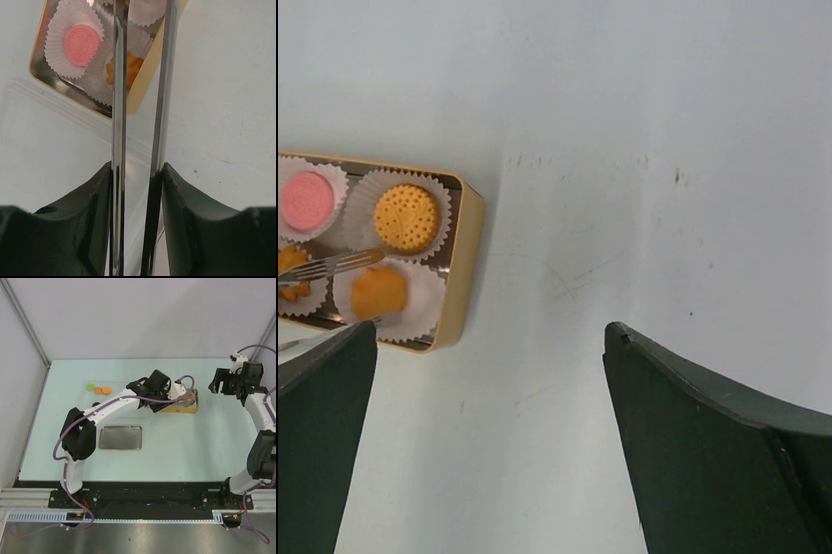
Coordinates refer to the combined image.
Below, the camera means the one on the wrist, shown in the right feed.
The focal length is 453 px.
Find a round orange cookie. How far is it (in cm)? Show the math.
Position in the image: (405, 218)
Opposite edges: (406, 185), (406, 254)
Size in pixels = 254 − 185 = 69 px
Real size ≈ 4.9 cm
Distance from the camera = focal length × real size / size in pixels = 453 × 4.9 / 69 = 32.2 cm
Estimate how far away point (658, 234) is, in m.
0.292
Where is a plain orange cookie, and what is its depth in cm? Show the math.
Position in the image: (376, 291)
Opposite edges: (351, 296), (407, 287)
Size in pixels = √((407 − 351)² + (296 − 287)²) = 57 px
Real size ≈ 4.1 cm
Distance from the camera = focal length × real size / size in pixels = 453 × 4.1 / 57 = 32.6 cm
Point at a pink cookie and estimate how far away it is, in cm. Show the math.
Position in the image: (307, 201)
Opposite edges: (286, 221), (326, 180)
Size in pixels = √((326 − 286)² + (221 − 180)²) = 57 px
Real size ≈ 4.6 cm
Distance from the camera = focal length × real size / size in pixels = 453 × 4.6 / 57 = 36.6 cm
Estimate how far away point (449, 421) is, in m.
0.318
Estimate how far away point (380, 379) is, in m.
0.333
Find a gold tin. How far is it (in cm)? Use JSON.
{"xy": [464, 248], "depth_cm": 29.4}
